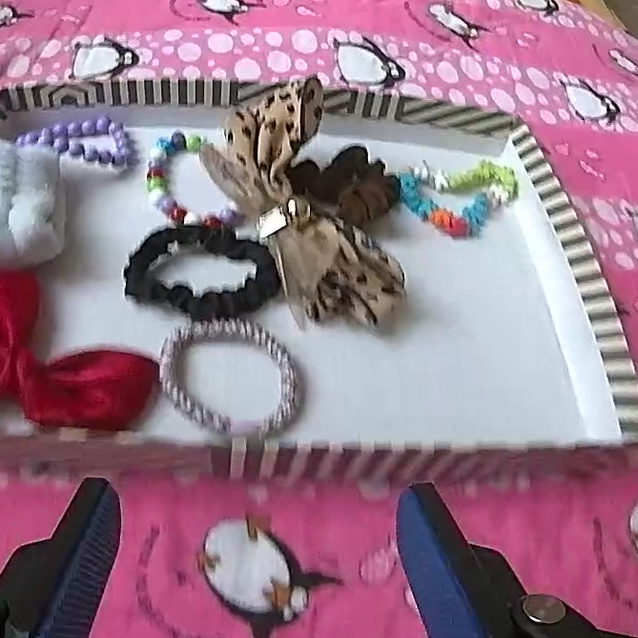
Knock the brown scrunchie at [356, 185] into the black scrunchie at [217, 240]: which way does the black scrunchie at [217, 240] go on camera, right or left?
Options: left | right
left
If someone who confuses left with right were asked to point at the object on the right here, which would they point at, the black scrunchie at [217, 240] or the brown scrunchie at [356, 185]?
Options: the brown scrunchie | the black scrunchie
the black scrunchie
